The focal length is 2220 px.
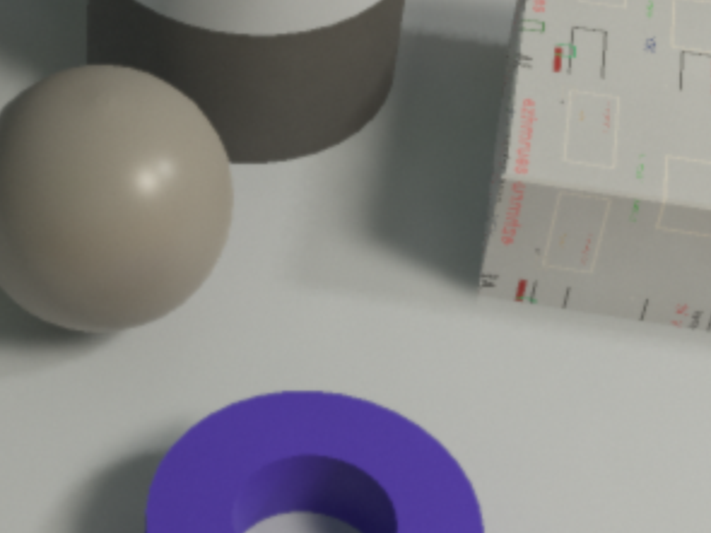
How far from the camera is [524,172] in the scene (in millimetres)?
474

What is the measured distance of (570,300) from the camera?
1.630 feet

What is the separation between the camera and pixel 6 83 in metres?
0.53

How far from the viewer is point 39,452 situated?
1.501 ft

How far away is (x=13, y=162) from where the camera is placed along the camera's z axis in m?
0.45

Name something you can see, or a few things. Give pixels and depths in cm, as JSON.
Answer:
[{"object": "ball", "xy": [100, 198], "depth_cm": 44.1}]
